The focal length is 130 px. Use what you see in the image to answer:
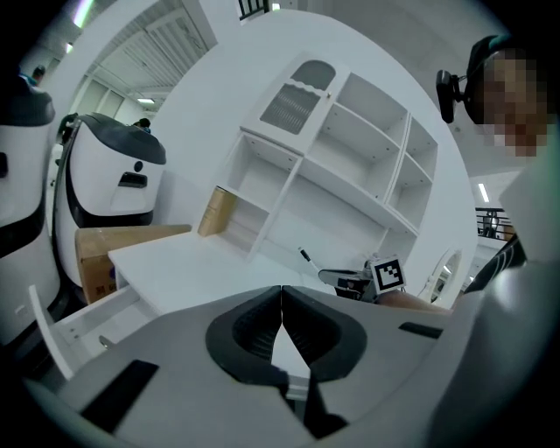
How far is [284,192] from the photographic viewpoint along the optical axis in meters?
0.52

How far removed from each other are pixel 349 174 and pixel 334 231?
1.183ft

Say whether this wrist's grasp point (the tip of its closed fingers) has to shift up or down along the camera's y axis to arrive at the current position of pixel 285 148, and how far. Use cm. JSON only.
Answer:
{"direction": "up", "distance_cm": 35.6}

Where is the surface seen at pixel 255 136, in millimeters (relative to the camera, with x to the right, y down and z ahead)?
(-104, -362, 494)

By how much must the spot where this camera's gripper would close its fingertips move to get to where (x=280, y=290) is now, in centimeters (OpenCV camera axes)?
(-0.8, 0.2, -1.0)

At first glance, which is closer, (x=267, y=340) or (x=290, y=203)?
(x=267, y=340)

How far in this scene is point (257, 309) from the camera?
0.241 feet

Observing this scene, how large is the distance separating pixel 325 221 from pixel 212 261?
62.1cm

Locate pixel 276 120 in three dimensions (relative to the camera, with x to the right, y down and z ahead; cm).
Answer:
(-1.6, -43.1, 47.2)

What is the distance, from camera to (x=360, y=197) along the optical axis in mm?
557

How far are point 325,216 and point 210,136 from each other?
934 mm

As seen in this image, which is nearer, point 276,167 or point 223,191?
point 223,191

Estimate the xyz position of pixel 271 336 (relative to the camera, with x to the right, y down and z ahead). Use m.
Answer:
(-0.007, 0.091, 0.087)

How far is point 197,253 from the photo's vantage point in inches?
16.82

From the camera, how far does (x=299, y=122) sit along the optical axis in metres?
0.47

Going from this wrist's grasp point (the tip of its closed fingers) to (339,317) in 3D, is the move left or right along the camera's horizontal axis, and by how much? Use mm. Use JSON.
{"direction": "right", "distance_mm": 24}

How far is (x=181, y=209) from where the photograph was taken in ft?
2.63

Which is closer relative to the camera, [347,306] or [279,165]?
[347,306]

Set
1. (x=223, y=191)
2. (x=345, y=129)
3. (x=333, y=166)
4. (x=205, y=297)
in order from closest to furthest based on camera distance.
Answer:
1. (x=205, y=297)
2. (x=223, y=191)
3. (x=345, y=129)
4. (x=333, y=166)

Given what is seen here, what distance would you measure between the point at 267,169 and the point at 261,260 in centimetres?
51.4

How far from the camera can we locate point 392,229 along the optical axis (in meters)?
0.69

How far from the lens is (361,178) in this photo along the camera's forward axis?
72.3cm

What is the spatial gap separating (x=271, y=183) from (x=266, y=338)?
29.16 inches

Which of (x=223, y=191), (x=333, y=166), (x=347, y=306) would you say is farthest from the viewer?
(x=333, y=166)

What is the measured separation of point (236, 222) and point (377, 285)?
727mm

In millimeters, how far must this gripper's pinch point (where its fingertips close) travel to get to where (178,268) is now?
367

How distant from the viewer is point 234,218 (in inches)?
30.17
